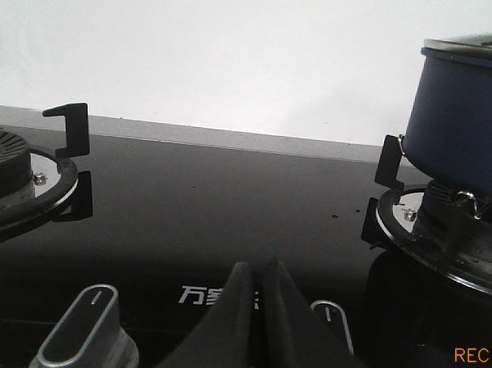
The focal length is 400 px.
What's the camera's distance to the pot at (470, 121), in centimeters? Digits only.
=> 25.4
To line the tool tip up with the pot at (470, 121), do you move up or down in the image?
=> up
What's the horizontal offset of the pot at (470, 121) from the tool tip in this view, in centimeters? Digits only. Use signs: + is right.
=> +13.5
